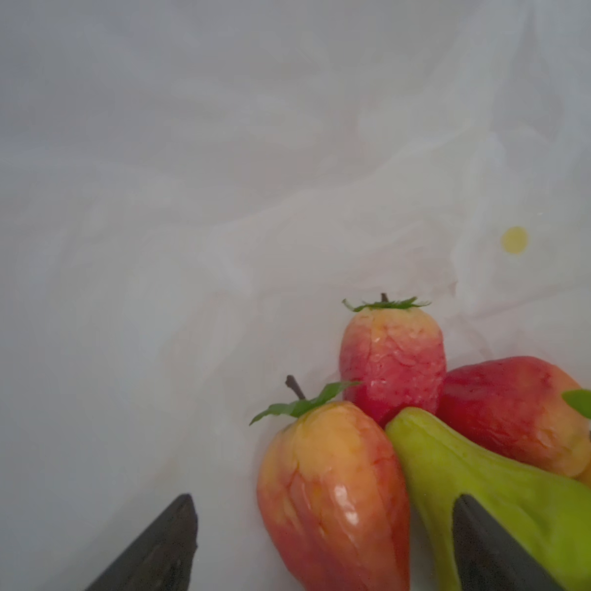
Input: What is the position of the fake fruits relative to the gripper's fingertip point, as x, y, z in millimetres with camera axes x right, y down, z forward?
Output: (92, -12, 62)
